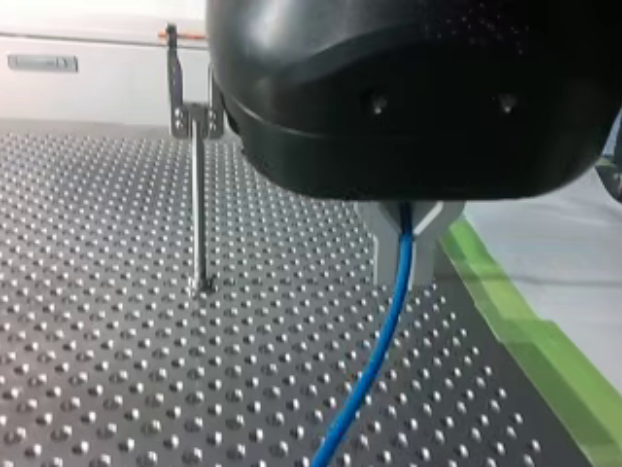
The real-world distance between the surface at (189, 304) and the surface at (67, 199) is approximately 20.7 centimeters.
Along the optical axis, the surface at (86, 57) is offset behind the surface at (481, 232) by 58.5 centimeters.
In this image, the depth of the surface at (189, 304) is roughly 39.5 centimeters.
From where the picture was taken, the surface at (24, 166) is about 60.0 centimeters away.
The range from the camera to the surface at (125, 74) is 114.6 centimeters.
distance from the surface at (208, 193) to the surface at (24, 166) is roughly 18.3 centimeters
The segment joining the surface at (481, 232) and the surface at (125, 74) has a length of 83.7 centimeters.
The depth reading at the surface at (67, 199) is 53.5 centimeters.
